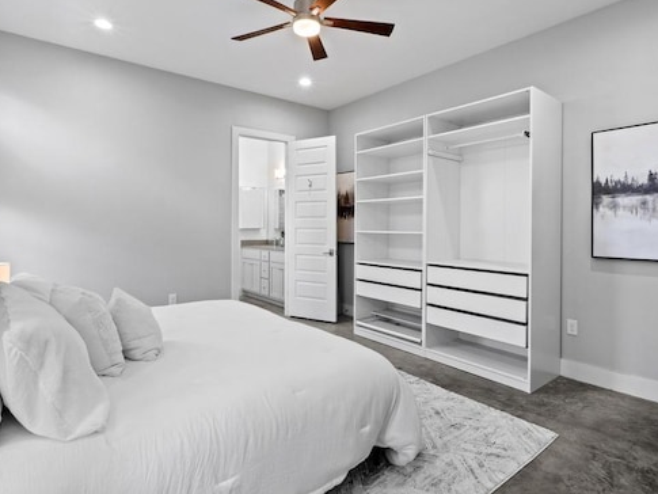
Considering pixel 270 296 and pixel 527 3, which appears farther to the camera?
pixel 270 296

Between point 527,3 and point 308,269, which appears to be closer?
point 527,3

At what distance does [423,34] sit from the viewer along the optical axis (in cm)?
345

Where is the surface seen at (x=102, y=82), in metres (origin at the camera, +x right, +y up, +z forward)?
(-2.14, 1.55, 3.85)

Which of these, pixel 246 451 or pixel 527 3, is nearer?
pixel 246 451

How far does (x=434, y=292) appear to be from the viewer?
362 centimetres

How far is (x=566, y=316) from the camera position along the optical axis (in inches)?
128

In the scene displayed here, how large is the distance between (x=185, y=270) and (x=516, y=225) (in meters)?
3.31

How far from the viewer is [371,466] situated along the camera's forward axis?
1.97 meters

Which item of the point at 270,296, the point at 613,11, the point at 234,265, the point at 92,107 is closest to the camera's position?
the point at 613,11

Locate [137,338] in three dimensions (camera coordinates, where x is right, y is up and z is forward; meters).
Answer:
(-0.89, -0.43, 1.89)

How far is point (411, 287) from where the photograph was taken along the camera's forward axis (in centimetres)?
388

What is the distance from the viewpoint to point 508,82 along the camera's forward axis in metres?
3.61

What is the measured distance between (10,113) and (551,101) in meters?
4.41

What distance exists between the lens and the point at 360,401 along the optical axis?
5.67 ft

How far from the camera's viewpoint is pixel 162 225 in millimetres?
4224

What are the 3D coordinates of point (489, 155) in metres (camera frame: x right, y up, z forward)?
(1.46, 0.83, 3.72)

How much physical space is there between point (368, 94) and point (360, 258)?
80.1 inches

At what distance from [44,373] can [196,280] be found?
3294 millimetres

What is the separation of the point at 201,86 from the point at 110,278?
7.38 ft

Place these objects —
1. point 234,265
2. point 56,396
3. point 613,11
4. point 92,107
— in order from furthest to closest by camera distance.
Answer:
point 234,265
point 92,107
point 613,11
point 56,396

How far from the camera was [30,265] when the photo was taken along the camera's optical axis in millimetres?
3553

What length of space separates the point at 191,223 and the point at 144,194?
1.83ft
